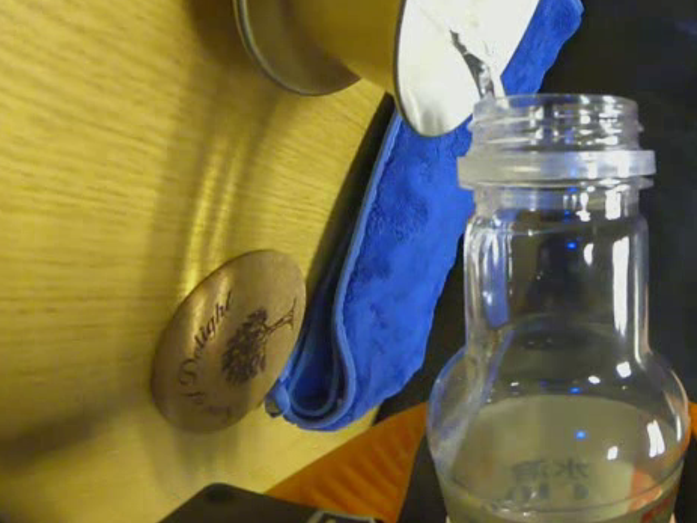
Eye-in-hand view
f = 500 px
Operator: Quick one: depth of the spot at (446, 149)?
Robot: 27.9 cm
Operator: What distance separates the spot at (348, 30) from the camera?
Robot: 9.0 cm
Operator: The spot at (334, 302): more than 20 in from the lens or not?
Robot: no
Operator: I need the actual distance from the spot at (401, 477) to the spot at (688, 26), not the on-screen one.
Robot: 58.8 cm
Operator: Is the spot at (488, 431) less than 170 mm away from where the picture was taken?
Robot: yes
